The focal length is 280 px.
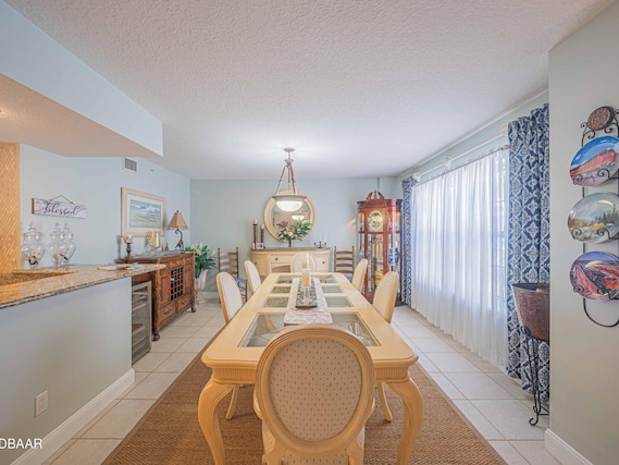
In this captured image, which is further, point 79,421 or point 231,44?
point 79,421

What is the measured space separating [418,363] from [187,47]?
10.8ft

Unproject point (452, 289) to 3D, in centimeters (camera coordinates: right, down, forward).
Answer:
(178, 71, 360)

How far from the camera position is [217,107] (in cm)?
237

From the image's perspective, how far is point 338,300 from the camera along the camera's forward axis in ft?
7.98

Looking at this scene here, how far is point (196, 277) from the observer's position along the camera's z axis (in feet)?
16.7

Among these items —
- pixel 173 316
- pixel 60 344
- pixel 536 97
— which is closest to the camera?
pixel 60 344

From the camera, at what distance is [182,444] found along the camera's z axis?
1.82m

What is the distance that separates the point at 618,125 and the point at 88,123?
3.07 m

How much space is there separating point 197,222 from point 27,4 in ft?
15.4

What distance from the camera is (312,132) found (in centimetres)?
302

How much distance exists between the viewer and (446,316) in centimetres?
368

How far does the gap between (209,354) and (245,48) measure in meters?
1.67

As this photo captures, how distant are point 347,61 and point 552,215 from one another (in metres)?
1.58

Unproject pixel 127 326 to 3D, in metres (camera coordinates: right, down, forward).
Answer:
(-1.64, 0.84, 2.51)

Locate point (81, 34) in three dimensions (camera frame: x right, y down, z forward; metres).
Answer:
(-1.22, -1.05, 1.48)

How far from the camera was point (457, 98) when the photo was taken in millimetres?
2325

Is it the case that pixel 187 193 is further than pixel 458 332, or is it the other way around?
pixel 187 193

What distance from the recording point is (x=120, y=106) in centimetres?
213

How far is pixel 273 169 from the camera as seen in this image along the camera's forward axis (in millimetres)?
4794

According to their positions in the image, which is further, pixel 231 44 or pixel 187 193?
pixel 187 193

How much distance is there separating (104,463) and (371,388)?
67.5 inches

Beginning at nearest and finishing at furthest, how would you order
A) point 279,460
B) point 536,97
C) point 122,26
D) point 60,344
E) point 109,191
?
1. point 279,460
2. point 122,26
3. point 60,344
4. point 536,97
5. point 109,191
